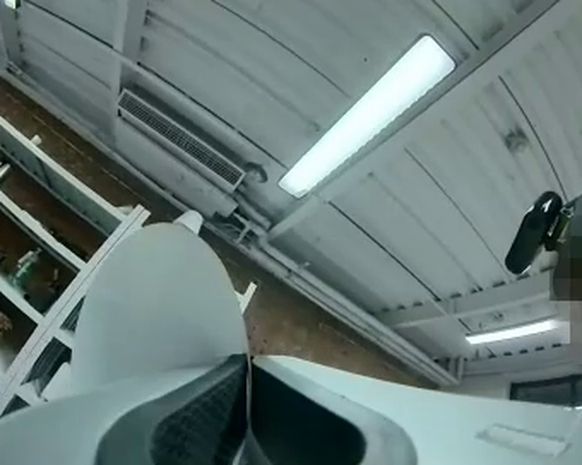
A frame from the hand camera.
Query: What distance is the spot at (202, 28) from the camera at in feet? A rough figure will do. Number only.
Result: 5
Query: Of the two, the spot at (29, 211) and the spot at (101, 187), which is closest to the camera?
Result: spot at (29, 211)
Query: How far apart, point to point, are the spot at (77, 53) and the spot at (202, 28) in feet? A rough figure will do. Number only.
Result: 5
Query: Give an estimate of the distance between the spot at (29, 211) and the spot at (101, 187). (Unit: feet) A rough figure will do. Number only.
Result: 2
